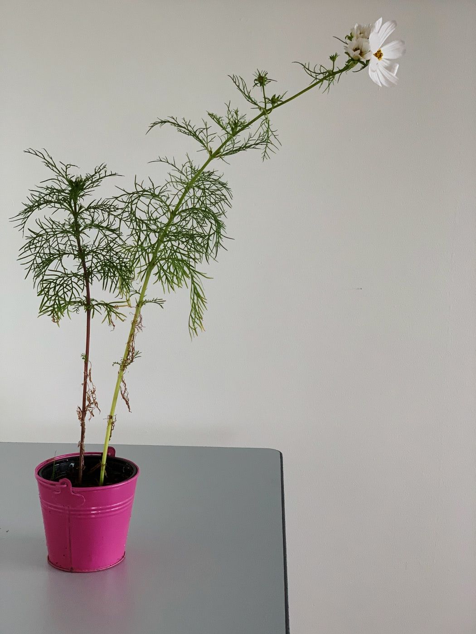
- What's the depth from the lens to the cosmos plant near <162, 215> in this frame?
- Close to 99.0 cm.
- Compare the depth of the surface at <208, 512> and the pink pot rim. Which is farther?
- It would be the surface at <208, 512>.
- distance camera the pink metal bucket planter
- Depth: 93.4 cm.
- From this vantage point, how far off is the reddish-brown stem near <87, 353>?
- Close to 96.2 cm.
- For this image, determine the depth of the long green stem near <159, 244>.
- Its depth is about 93.6 cm.
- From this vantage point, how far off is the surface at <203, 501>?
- The depth is 113.4 cm.
